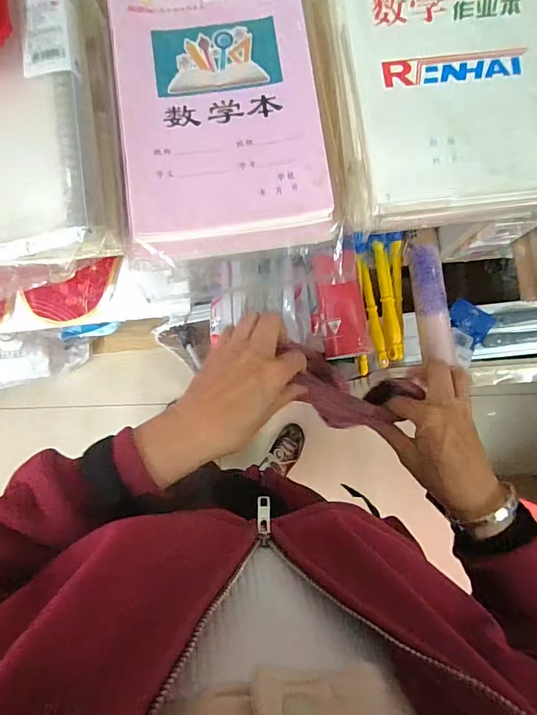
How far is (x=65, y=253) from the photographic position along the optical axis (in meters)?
0.37

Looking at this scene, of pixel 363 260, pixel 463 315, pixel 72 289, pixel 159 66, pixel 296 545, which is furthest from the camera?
pixel 463 315

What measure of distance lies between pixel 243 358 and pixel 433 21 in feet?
1.15

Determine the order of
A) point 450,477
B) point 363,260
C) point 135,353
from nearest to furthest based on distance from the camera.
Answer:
point 450,477 < point 363,260 < point 135,353

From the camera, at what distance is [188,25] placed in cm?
42.9

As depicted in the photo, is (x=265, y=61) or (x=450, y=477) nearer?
(x=450, y=477)

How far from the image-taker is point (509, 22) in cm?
39.2

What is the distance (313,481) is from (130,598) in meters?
1.24

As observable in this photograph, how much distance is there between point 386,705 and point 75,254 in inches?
14.55

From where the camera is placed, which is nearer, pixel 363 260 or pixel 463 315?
pixel 363 260

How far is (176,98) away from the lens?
418 millimetres

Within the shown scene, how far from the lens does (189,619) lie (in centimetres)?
19.9

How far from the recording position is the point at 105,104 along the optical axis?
1.331 feet

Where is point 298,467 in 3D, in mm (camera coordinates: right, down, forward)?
(94, 353, 1409)

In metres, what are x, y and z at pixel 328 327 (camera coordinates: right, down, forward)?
(0.086, -0.042, 0.624)

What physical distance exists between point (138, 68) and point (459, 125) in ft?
0.99

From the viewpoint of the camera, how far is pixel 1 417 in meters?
1.42

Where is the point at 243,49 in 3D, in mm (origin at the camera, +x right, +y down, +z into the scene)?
(-25, -301, 425)

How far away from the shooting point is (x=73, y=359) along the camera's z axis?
1301 mm

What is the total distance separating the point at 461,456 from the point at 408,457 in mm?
46

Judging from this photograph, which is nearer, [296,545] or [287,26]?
[296,545]

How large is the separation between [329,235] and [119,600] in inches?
12.93

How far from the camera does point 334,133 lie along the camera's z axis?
0.40m
